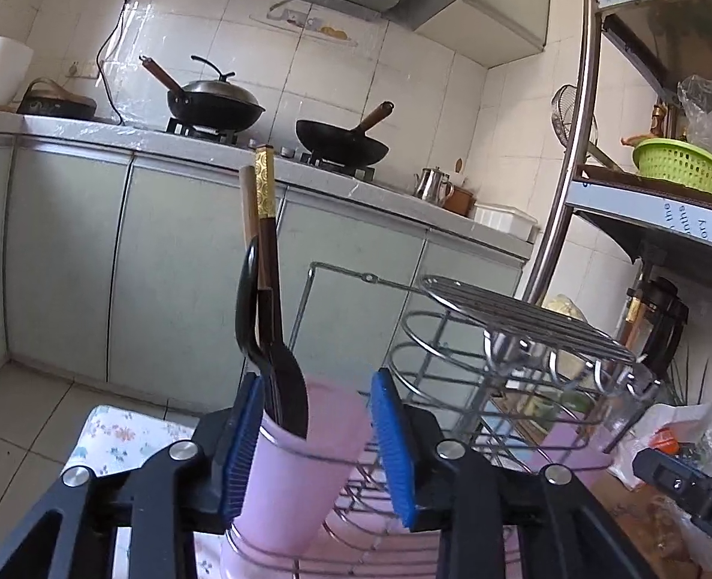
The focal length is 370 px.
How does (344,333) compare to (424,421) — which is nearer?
(424,421)

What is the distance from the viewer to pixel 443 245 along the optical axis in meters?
1.006

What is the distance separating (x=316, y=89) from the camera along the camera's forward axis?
4.213 feet

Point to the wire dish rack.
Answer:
(495, 347)

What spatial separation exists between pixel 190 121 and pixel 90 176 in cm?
37.3

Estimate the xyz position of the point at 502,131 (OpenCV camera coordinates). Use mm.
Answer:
(601, -623, 1301)

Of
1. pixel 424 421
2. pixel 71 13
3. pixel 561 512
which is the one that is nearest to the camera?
pixel 561 512

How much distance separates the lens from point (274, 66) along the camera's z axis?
121.2 cm

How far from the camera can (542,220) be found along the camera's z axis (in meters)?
1.057

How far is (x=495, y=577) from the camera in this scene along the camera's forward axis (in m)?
0.043

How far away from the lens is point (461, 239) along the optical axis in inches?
39.93

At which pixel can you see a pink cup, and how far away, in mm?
(293, 496), 161 mm

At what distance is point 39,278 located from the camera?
0.723 m

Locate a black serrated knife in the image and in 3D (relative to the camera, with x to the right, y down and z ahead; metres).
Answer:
(284, 389), at (-0.030, 0.043, 0.153)

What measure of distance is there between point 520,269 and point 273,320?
1109 mm

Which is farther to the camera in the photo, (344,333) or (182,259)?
(344,333)

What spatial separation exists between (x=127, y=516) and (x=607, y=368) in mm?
330

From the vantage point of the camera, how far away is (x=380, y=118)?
34.22 inches

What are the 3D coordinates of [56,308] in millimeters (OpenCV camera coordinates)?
(-812, 57, 763)

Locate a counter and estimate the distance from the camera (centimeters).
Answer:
(76, 127), 64.0 centimeters

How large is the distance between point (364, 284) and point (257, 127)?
30.68 inches
